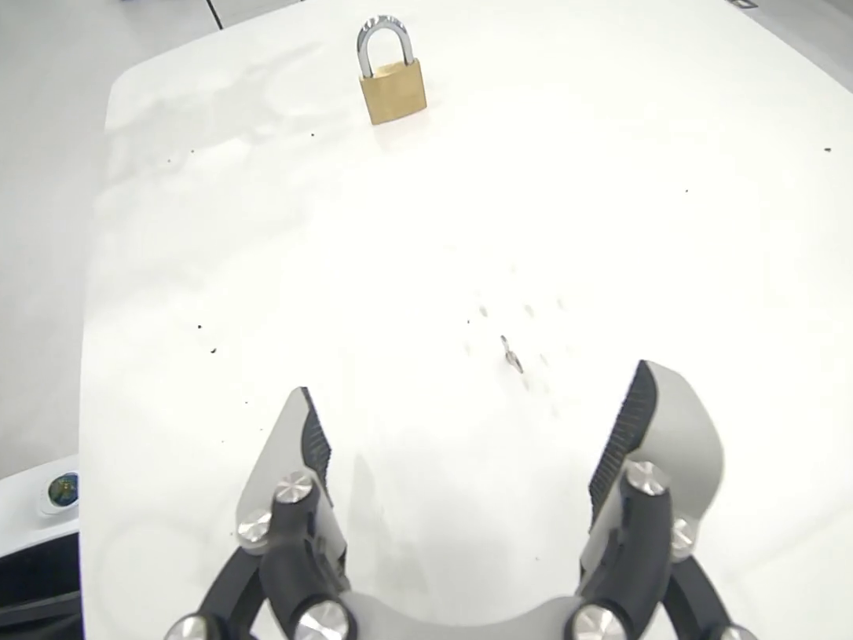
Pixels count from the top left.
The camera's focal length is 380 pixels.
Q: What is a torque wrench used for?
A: It tightens a bolt or nut to a chosen amount of turning force.
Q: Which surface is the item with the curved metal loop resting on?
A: It is resting on the white tabletop.
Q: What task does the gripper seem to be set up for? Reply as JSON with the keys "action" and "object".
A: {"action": "pick up", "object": "padlock"}
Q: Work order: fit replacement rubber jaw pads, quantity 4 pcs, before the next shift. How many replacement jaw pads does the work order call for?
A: 4 pcs
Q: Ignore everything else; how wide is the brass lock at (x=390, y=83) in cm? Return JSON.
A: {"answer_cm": 4.1}
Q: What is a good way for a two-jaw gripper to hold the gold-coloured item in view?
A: Close the jaws firmly on opposite sides of its solid metal body.
